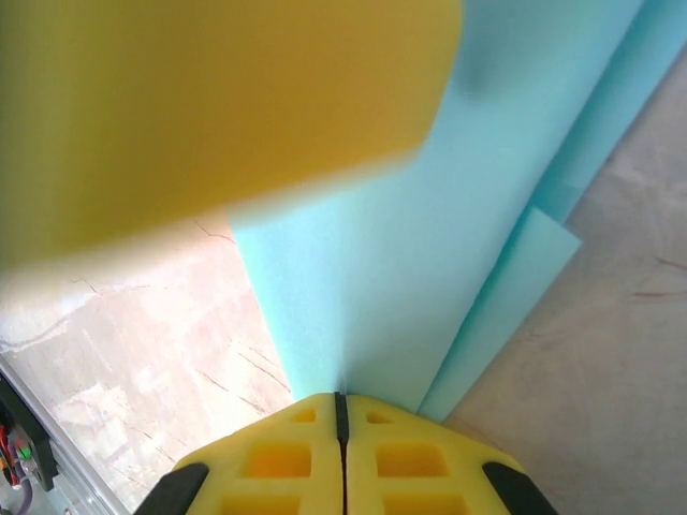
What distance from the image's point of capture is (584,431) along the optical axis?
0.062 meters

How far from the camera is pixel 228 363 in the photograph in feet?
0.392

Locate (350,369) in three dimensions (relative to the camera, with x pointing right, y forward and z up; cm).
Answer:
(0.2, 8.6, -2.3)

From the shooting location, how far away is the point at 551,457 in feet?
0.220

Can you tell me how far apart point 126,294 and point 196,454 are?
0.099 metres

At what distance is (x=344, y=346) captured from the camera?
0.085 metres

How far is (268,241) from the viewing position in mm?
89

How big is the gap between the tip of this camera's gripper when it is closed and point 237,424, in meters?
0.050

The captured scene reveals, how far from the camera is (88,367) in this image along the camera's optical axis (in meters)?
0.201

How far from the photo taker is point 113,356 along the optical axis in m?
0.175

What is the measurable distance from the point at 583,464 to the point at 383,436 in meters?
0.031

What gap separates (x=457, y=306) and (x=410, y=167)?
0.023 m

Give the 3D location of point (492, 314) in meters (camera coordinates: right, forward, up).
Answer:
(0.023, 0.064, -0.008)

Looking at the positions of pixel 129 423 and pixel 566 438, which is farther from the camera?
pixel 129 423

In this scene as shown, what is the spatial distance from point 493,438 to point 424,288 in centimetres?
2.9

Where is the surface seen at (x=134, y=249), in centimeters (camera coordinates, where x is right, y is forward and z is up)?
(-6.4, 13.2, 0.3)

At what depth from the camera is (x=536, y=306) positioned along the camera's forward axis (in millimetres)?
61

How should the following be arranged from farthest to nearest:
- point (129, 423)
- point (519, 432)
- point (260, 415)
1. point (129, 423)
2. point (260, 415)
3. point (519, 432)

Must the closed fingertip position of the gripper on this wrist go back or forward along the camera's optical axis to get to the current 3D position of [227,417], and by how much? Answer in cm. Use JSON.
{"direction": "forward", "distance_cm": 3.8}

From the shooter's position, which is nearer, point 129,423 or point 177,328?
point 177,328

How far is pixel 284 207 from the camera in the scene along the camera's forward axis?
83mm

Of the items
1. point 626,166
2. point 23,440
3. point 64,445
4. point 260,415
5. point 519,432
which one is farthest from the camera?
point 23,440

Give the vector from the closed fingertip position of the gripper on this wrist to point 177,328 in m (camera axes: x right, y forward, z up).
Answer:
(-0.052, 0.039, 0.013)

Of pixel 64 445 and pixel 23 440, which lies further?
pixel 23 440

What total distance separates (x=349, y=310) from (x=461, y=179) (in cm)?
3.3

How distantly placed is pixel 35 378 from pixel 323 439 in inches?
11.67

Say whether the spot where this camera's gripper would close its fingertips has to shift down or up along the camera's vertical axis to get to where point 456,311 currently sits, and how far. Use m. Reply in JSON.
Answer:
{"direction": "up", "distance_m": 0.027}
